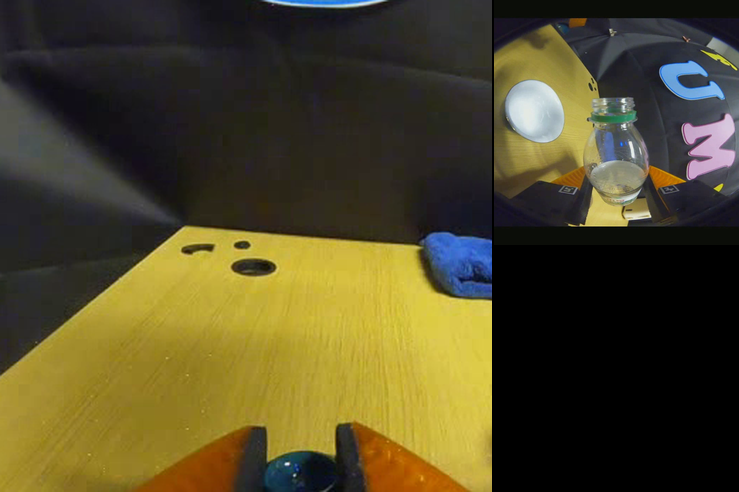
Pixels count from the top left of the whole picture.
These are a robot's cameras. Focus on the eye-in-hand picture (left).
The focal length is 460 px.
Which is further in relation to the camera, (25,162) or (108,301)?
(25,162)

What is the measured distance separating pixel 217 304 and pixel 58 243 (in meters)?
0.33

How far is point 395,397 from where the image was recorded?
323mm

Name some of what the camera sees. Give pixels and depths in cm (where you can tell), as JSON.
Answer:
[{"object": "small dark teal lid", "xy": [299, 481]}, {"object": "wooden table", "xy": [234, 356], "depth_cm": 38.7}]

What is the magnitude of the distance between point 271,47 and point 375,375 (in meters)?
0.44

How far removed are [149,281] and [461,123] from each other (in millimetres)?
456

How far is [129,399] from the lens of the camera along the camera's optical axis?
31.6 cm

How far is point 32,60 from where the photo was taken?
55.7 centimetres

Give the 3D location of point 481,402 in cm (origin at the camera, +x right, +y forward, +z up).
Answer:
(17.8, 30.5, -14.2)

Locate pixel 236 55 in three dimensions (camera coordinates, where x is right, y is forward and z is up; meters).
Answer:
(-0.018, 0.535, 0.270)

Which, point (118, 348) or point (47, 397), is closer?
point (47, 397)

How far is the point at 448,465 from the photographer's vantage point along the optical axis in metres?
0.24

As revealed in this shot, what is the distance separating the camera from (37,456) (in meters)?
0.24

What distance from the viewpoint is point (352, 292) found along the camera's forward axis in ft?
1.74

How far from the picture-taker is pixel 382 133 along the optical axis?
0.56 meters

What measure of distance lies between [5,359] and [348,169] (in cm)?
63.3

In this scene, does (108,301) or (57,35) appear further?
(57,35)

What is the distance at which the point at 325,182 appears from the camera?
62.7cm
